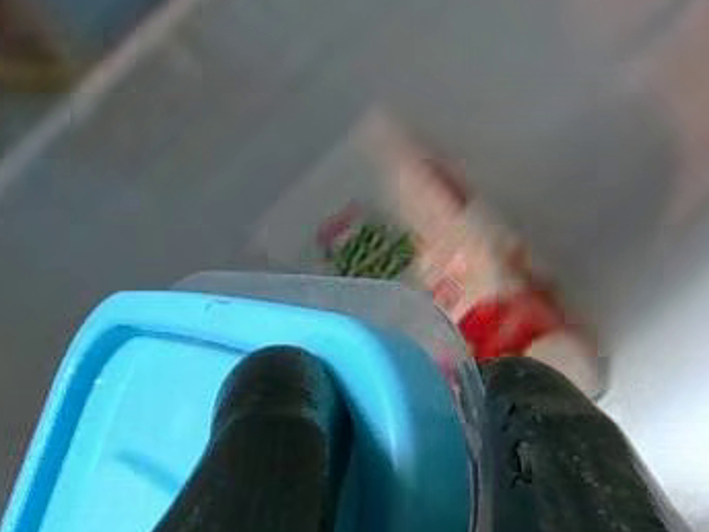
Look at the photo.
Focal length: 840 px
Q: What's the camera's distance to point (29, 489), in mm?
A: About 168 mm
Q: What's the camera's distance to point (664, 370), in mm?
A: About 265 mm
Q: What's the camera's distance to the food packet at (444, 260), in mm?
A: About 272 mm
Q: What's the camera's distance to point (258, 386), in mm?
A: About 81 mm
Q: What's the camera's distance to point (64, 520), in mm?
A: About 163 mm
Q: What's the camera's distance to point (530, 421), in mm?
A: About 77 mm
